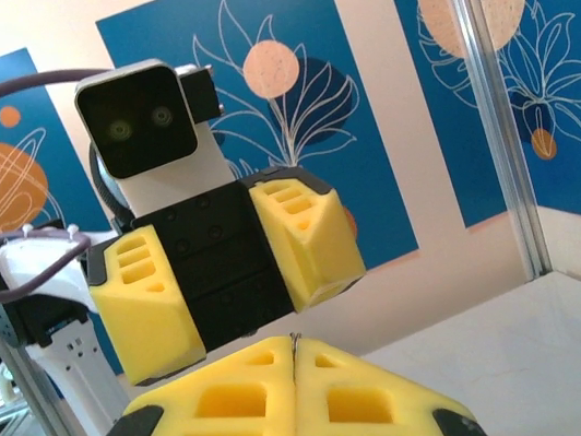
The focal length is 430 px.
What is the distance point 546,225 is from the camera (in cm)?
85.8

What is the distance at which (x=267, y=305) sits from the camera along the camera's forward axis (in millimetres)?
199

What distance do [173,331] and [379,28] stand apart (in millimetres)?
800

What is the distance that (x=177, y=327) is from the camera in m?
0.12

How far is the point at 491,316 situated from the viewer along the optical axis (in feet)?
2.60

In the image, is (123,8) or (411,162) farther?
(411,162)

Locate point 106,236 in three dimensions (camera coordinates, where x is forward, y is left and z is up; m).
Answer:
(0.388, 0.166, -0.017)

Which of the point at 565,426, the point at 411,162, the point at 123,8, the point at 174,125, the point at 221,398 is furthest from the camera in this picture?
the point at 411,162

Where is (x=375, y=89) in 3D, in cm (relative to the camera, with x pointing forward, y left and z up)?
(80.9, -16.1, 24.6)

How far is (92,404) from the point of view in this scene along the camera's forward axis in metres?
0.50

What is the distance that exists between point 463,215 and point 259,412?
2.897ft

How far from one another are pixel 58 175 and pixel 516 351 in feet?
2.71

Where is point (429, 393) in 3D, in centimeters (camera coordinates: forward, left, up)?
(6.9, -2.2, -2.8)

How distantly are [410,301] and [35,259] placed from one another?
0.71m

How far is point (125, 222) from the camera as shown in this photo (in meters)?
0.28

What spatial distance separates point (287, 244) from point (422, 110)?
0.76 meters

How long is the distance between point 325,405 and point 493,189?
912mm

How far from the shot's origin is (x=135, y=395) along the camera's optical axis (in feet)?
2.76

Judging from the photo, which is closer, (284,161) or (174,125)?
(174,125)

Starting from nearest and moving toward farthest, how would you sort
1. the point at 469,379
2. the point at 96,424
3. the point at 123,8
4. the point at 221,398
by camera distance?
the point at 221,398 < the point at 96,424 < the point at 469,379 < the point at 123,8

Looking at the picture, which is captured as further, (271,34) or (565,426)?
(271,34)

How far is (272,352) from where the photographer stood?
0.08m

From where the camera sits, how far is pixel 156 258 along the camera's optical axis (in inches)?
5.76
